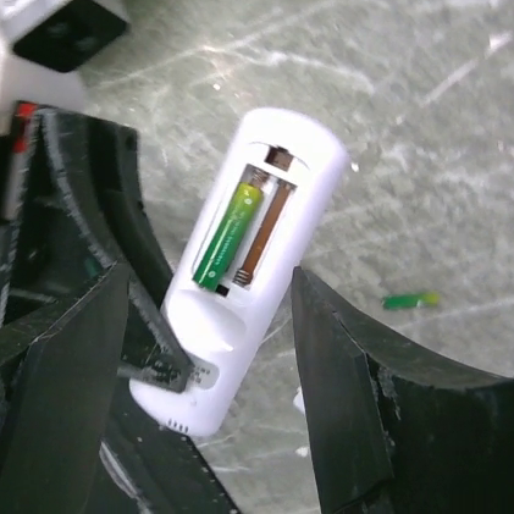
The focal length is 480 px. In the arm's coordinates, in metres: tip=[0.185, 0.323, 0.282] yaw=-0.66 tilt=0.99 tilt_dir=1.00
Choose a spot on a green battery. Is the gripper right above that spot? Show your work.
Green battery: at (246, 202)
Going straight down, the gripper lands at: (231, 275)
Offset right in the image ≈ 0.007 m
Offset up in the image ≈ 0.031 m
Image right, in the arm's axes = (cos(yaw), sin(yaw)) = (cos(-0.66), sin(-0.66)) = (0.790, -0.613)
Image up, in the arm's axes = (-sin(yaw), cos(yaw)) = (0.613, 0.790)
Move = offset right × image right + offset up × image up = 0.007 × (0.790, -0.613) + 0.031 × (0.613, 0.790) = (0.025, 0.020) m
New position = tip + move = (0.185, 0.323) + (0.025, 0.020) = (0.210, 0.343) m
Distance to move = √(0.025² + 0.020²) = 0.032 m
Lined up (within 0.02 m)? 0.032 ≥ 0.02, so no
